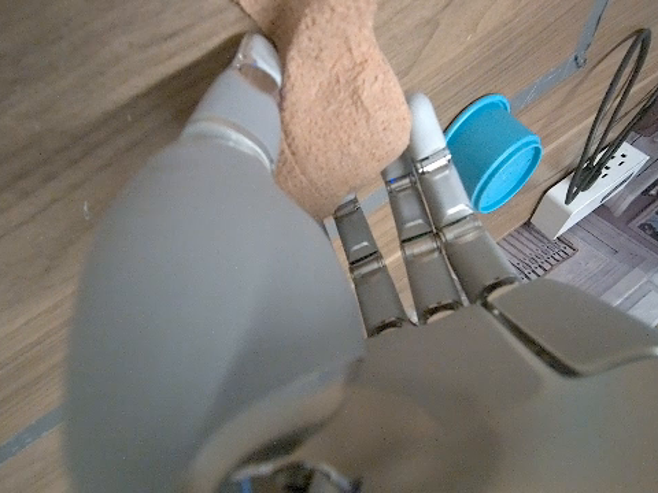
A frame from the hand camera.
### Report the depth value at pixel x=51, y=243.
5.3 inches

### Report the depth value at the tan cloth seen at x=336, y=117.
4.2 inches

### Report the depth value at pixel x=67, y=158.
4.6 inches

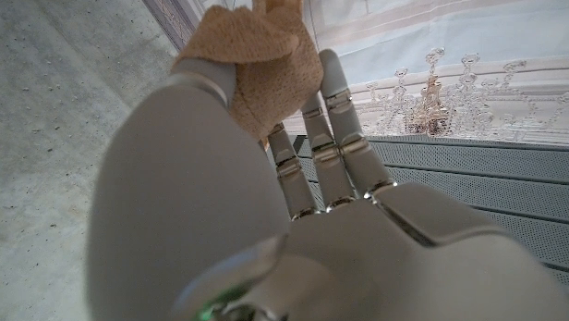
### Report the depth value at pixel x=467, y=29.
12.6 inches

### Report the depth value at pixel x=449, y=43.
13.6 inches

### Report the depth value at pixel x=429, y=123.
18.8 inches

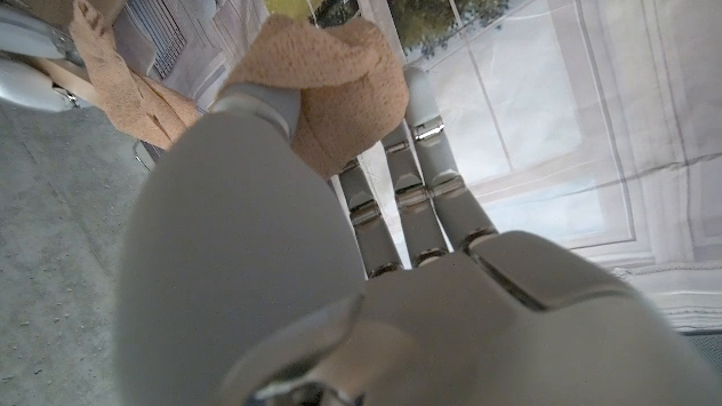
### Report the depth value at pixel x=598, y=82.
11.2 inches

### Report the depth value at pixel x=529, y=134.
12.6 inches

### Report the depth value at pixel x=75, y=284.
23.3 inches

